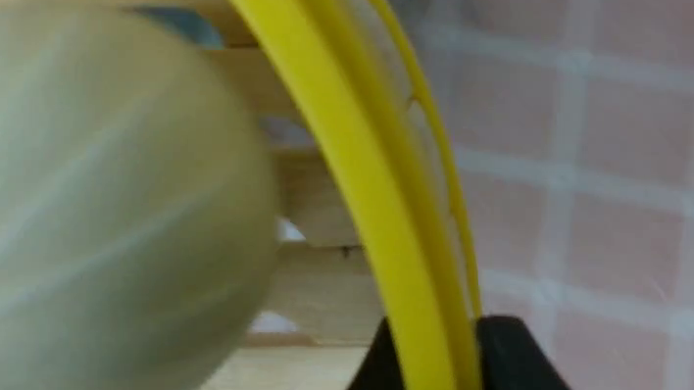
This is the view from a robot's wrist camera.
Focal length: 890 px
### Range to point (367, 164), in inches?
3 in.

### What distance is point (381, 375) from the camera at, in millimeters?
98 mm.

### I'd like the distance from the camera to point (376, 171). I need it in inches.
3 in.

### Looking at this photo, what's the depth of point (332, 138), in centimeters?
8 cm.

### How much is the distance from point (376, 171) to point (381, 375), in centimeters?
3 cm.

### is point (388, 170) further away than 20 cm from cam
No.

